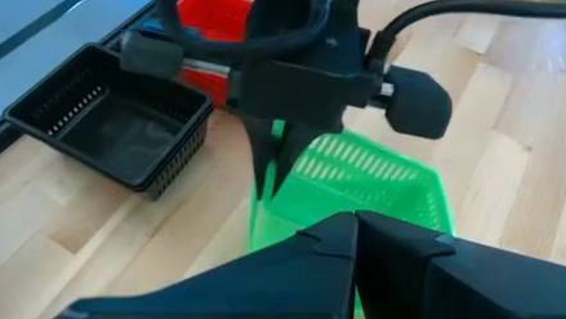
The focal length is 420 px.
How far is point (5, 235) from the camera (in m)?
0.351
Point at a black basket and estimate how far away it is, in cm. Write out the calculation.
Location: (112, 136)
Endpoints: (46, 77), (192, 155)
Apparent size = √((192 − 46)² + (155 − 77)²) = 166 px
Actual size ≈ 15.6 cm
Distance = focal length × actual size / apparent size = 420 × 15.6 / 166 = 39.5 cm
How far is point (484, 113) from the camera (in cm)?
45.4
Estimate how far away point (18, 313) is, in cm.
31.6
